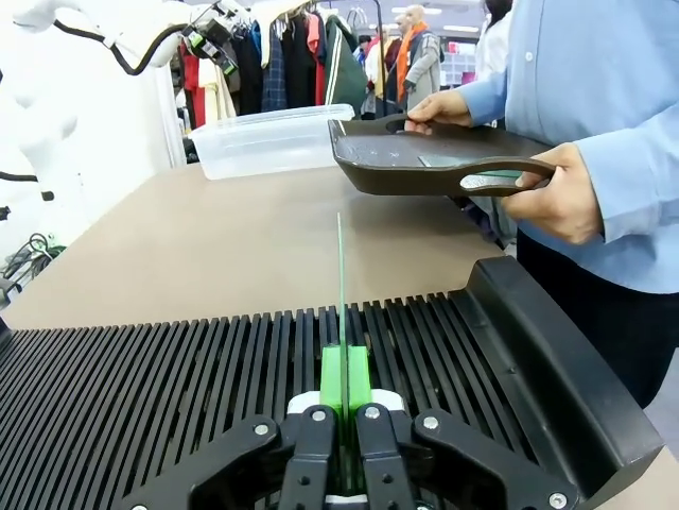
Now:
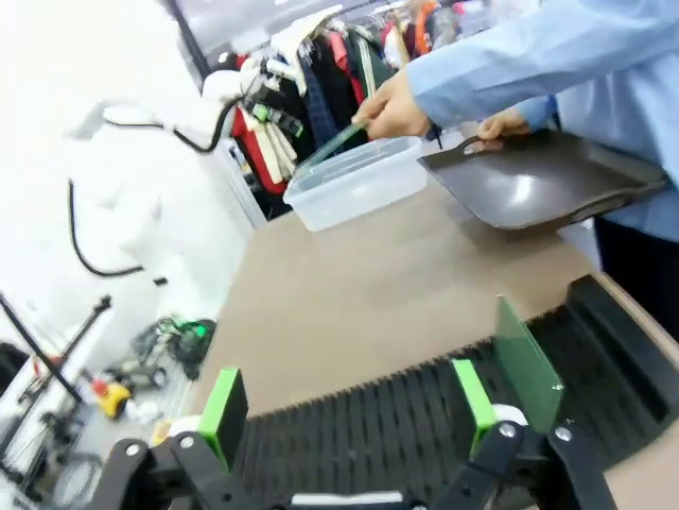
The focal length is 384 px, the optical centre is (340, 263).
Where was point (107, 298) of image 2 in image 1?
[6, 210]
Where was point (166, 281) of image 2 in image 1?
[52, 197]
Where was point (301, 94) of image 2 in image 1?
[263, 64]
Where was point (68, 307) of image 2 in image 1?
out of view
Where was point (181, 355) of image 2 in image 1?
hidden
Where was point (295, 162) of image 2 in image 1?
hidden
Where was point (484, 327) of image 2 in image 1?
[349, 295]
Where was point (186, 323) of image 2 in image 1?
[57, 246]
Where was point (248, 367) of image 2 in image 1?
[73, 286]
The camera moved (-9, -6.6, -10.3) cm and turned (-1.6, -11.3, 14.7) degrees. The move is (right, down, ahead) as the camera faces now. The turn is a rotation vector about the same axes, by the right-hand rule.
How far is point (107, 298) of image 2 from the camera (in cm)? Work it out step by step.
Match in image 1: (6, 210)
Lens distortion: too large to triangulate
Estimated depth ≈ 130.0 cm
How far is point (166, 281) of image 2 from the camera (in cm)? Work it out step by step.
Match in image 1: (52, 197)
Lens distortion: too large to triangulate
Estimated depth ≈ 96.9 cm
